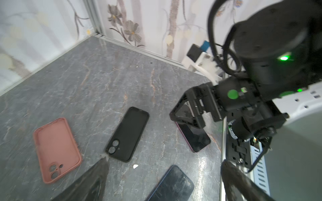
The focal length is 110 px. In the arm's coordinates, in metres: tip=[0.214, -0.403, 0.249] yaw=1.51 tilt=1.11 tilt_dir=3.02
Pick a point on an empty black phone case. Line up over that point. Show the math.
Empty black phone case: pixel (128, 134)
Spot straight below the gripper: (152, 180)
Offset right in the image ~ -0.078 m
Offset up in the image ~ 0.108 m
Image right, in the arm's axes = (cos(yaw), sin(yaw)) = (cos(1.51), sin(1.51)) = (0.061, 0.998)
Image up, in the arm's axes = (-sin(yaw), cos(yaw)) = (-0.998, 0.061)
Move = offset right * image right + offset up * image up = -0.078 * (0.061, 0.998) + 0.108 * (-0.998, 0.061) = (-0.113, -0.071) m
Goal = tip + move = (0.214, -0.403) + (-0.113, -0.071) = (0.101, -0.474) m
Distance to move = sqrt((-0.113)**2 + (-0.071)**2) = 0.133 m
Lined up before moving (within 0.02 m)? 0.133 >= 0.02, so no
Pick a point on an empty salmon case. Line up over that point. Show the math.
Empty salmon case: pixel (56, 149)
Spot straight below the gripper: (152, 180)
Offset right in the image ~ -0.250 m
Offset up in the image ~ 0.064 m
Image right, in the arm's axes = (cos(yaw), sin(yaw)) = (cos(1.51), sin(1.51)) = (0.061, 0.998)
Image up, in the arm's axes = (-sin(yaw), cos(yaw)) = (-0.998, 0.061)
Move = offset right * image right + offset up * image up = -0.250 * (0.061, 0.998) + 0.064 * (-0.998, 0.061) = (-0.079, -0.246) m
Goal = tip + move = (0.214, -0.403) + (-0.079, -0.246) = (0.135, -0.649) m
Distance to move = sqrt((-0.079)**2 + (-0.246)**2) = 0.258 m
Lined up before moving (within 0.02 m)? 0.258 >= 0.02, so no
